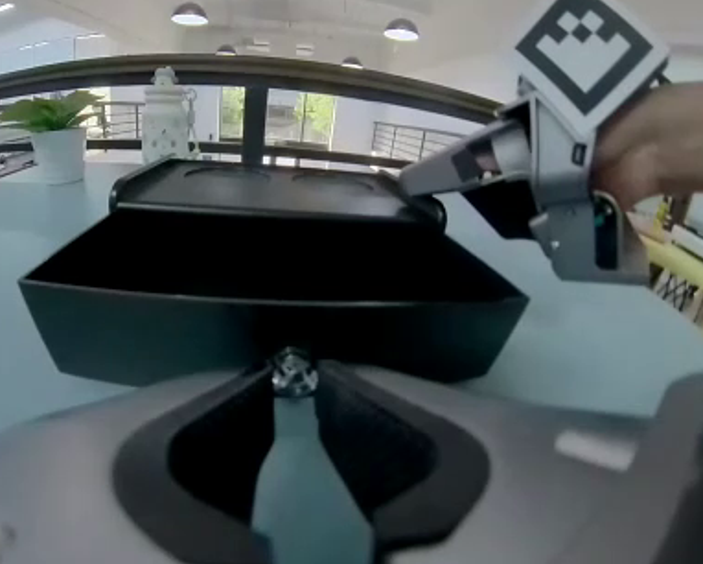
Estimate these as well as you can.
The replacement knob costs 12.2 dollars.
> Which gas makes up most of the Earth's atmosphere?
Nitrogen
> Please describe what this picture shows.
A gripper in the foreground is at the small shiny knob of an open black drawer on a pale blue-green table, while a hand holds another grey gripper on the right and a potted plant stands in the back left.
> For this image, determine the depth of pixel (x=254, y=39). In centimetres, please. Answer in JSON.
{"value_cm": 424.0}
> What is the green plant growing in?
A white pot
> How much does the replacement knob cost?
The replacement knob costs 12.2 dollars.
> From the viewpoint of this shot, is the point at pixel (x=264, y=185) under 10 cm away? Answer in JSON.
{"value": false}
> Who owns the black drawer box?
The photo doesn't show who owns it, so I can't tell.
